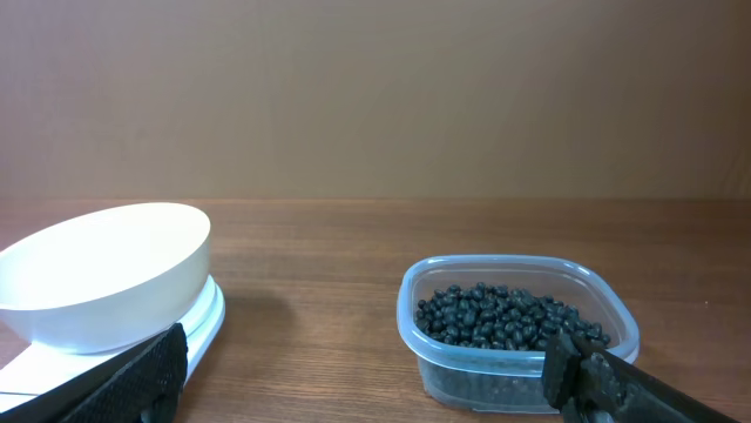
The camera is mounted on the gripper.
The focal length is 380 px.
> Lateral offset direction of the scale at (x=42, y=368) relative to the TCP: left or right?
Left
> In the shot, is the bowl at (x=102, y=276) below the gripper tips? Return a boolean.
False
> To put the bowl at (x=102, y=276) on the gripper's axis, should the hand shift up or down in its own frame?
Down
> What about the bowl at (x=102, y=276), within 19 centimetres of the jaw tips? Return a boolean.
False
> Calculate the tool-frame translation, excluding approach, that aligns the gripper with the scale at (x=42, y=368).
265 millimetres to the left, 170 millimetres down
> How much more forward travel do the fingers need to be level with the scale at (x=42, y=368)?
150 millimetres
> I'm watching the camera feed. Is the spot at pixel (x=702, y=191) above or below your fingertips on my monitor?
Above
